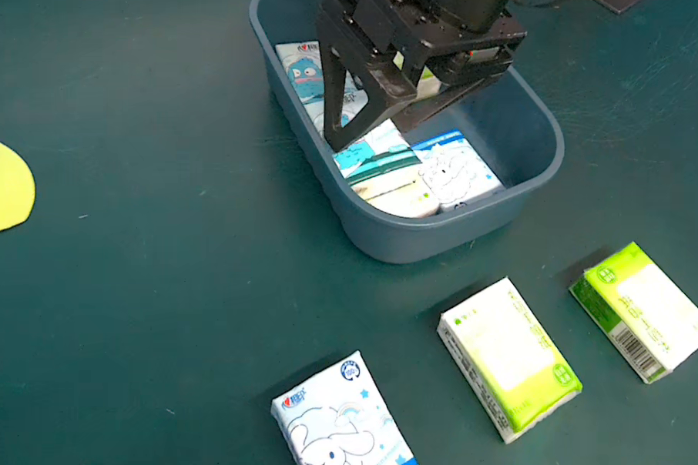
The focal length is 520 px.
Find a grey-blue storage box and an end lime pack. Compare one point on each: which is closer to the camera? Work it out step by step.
Grey-blue storage box: pixel (515, 133), depth ~ 38.8 cm
End lime pack: pixel (627, 294), depth ~ 32.3 cm
Compare the depths: 32.3 < 38.8
Answer: end lime pack
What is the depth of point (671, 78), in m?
0.493
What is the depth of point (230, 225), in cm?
34.0
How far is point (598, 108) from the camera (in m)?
0.454
